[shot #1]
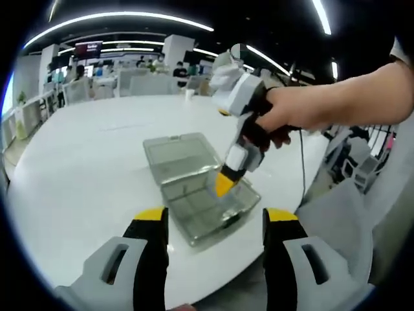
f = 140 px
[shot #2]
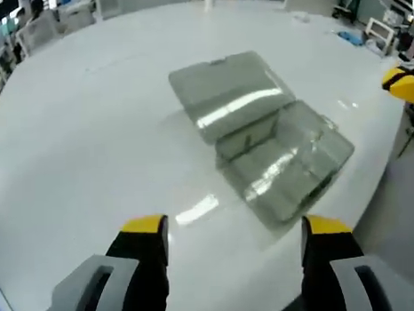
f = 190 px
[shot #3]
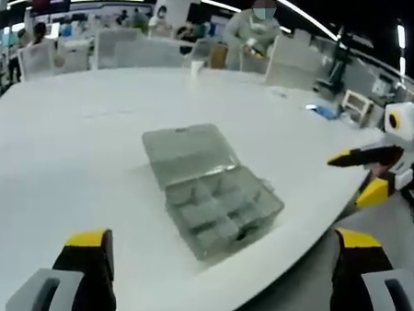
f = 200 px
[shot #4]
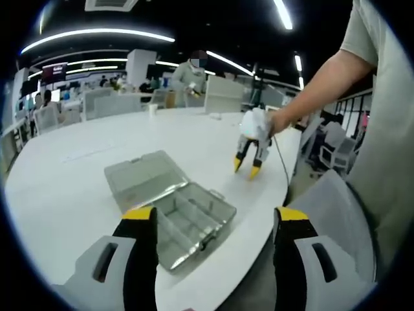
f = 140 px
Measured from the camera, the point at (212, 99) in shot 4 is 1225mm away.
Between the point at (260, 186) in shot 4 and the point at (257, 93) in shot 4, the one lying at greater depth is the point at (257, 93) in shot 4.
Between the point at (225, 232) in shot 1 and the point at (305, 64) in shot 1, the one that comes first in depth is the point at (225, 232) in shot 1.
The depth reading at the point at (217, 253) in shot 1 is 184mm.
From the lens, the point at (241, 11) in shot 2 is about 719mm away.
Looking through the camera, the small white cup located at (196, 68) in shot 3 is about 1037mm away.
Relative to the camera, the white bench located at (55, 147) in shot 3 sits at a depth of 366mm.
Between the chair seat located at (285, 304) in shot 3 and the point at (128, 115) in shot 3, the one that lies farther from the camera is the point at (128, 115) in shot 3.
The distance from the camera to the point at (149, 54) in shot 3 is 1084mm.
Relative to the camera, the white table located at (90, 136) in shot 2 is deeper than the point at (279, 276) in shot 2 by 107mm.
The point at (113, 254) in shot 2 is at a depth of 70mm.
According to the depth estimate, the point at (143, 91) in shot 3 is 735mm from the camera.
